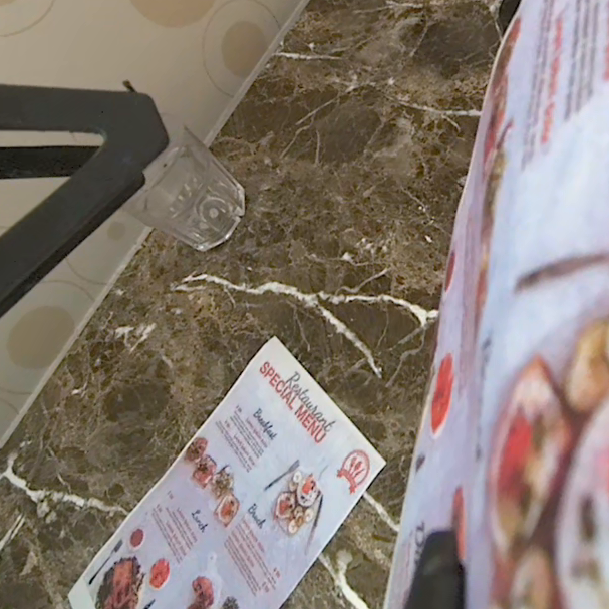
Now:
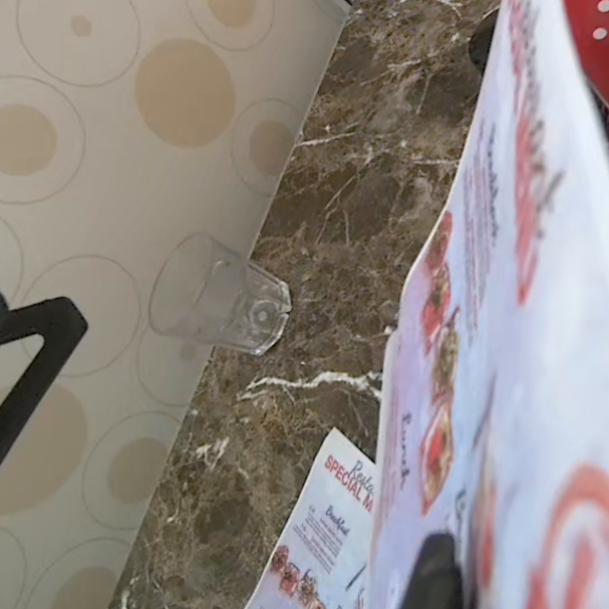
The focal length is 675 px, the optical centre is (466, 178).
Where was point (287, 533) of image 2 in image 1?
[208, 427]
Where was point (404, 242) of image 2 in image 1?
[378, 176]
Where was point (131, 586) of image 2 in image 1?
[20, 449]
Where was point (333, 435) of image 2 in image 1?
[272, 344]
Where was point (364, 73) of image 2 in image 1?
[360, 2]
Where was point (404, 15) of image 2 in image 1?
out of view
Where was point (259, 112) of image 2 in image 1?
[239, 11]
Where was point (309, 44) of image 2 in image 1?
out of view
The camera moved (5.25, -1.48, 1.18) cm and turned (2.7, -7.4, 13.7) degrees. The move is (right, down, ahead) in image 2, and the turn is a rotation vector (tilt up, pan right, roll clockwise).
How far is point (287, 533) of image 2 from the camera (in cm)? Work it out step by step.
Same point in image 1: (208, 427)
Lens distortion: small, but non-square pixels can throw off triangulation
Estimated depth ≈ 48.5 cm
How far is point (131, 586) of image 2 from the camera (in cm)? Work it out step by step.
Same point in image 1: (20, 449)
Lens distortion: small, but non-square pixels can throw off triangulation
Estimated depth ≈ 57.1 cm
